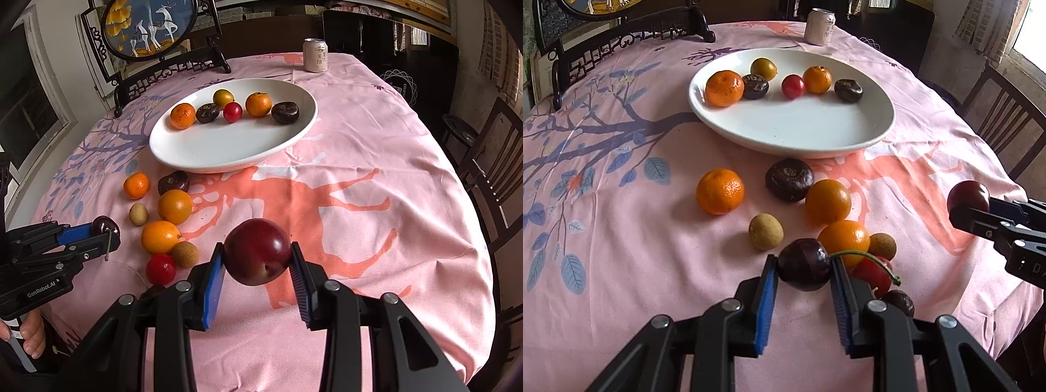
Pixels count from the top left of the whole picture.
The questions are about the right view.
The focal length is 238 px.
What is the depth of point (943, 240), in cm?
20.4
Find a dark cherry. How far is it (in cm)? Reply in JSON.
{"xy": [803, 264], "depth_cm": 11.0}
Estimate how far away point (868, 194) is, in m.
0.223
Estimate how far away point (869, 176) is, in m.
0.238
